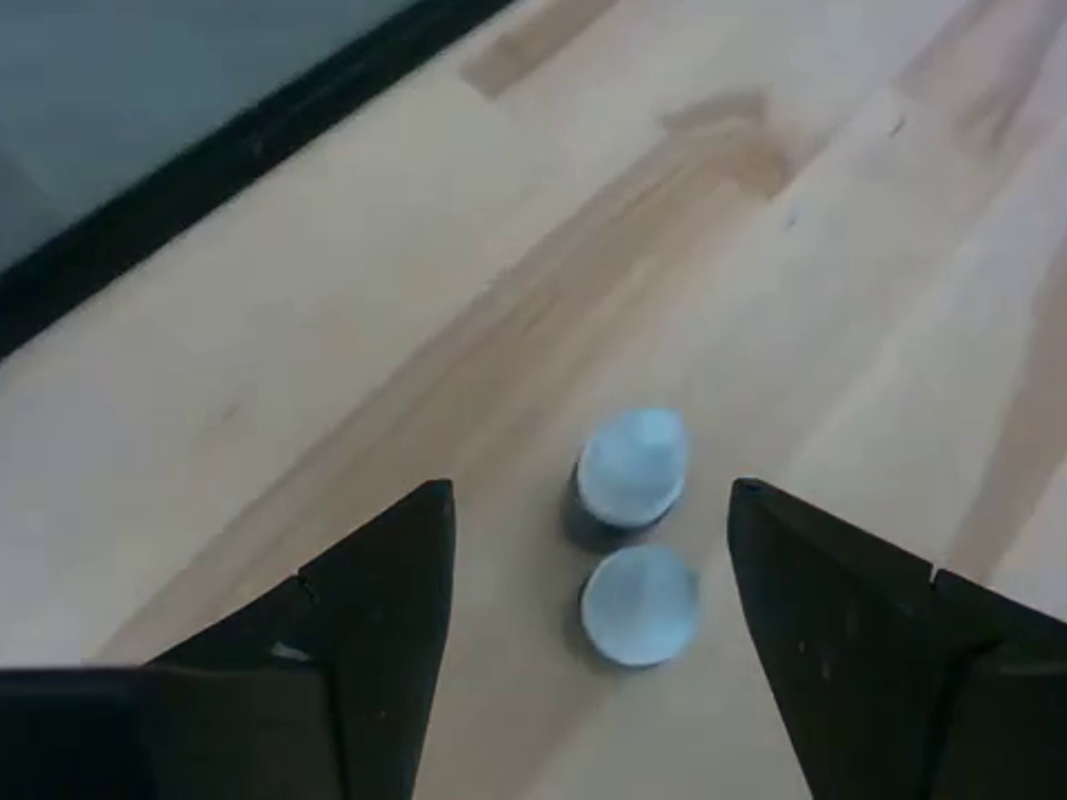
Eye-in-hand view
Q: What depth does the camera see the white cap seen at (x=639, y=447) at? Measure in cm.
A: 11.3 cm
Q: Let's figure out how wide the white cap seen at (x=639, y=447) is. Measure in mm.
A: 17 mm
